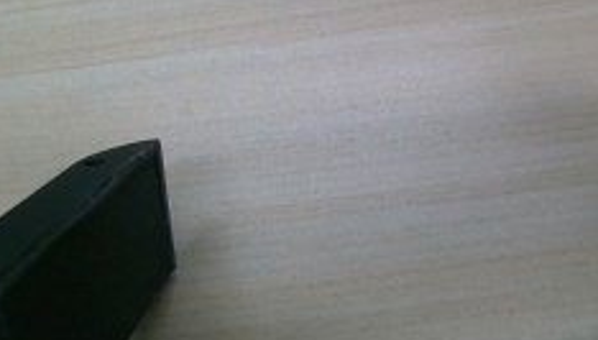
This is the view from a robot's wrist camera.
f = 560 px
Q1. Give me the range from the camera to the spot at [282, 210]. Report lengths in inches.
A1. 4

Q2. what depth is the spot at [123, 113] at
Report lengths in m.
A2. 0.12

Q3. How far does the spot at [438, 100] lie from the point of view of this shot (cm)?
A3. 11

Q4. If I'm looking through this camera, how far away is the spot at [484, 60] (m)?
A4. 0.11

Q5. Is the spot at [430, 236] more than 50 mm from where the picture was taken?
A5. yes

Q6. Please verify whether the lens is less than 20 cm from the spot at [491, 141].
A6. yes

